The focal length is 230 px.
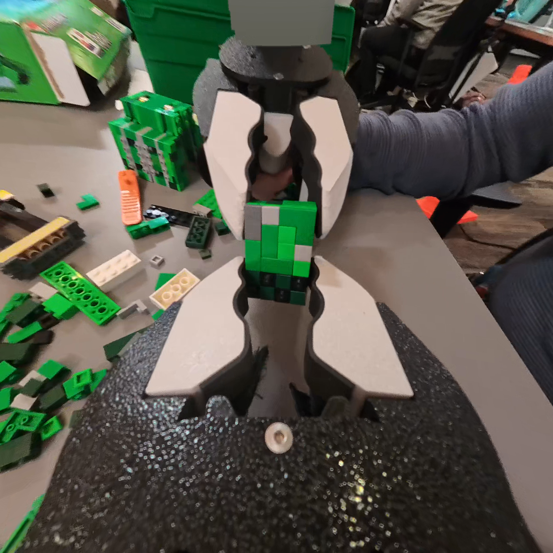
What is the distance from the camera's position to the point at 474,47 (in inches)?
75.30

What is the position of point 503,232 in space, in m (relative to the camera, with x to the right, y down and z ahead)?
(1.475, -0.290, 1.511)

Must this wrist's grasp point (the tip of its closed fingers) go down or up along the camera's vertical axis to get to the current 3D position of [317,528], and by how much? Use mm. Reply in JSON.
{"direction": "down", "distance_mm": 51}

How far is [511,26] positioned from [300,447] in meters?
3.008

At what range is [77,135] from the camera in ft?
0.909

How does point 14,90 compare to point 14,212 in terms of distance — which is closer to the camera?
point 14,212

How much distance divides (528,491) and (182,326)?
21.7 cm

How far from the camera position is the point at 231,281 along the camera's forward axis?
10.5 centimetres

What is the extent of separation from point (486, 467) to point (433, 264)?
224 mm

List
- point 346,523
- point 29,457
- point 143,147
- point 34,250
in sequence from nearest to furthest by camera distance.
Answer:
point 346,523, point 29,457, point 34,250, point 143,147

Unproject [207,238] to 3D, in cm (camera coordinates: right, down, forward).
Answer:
(-6.3, -3.5, 21.2)

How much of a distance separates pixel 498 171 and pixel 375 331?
33.5 centimetres

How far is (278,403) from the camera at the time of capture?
14.4 cm

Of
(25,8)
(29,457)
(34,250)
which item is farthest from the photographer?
(25,8)

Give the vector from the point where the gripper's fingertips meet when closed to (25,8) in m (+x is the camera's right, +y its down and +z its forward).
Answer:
(-0.297, -0.308, 0.131)

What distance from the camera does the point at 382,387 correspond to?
0.208 feet

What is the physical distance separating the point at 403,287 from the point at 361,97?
2807mm

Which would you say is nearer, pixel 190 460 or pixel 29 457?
pixel 190 460

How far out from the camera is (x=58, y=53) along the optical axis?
0.263 m

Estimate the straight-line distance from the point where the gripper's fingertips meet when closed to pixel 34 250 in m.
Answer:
0.173

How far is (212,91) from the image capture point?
0.135 m

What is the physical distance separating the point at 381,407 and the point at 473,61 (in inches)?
131.36

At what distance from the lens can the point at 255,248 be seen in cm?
11.1

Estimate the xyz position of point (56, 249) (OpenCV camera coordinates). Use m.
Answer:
(-0.167, -0.020, 0.176)

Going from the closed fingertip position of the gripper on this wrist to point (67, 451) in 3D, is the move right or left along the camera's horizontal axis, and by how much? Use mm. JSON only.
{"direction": "left", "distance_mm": 46}

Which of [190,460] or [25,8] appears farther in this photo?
[25,8]

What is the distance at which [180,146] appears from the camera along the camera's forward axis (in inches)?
8.64
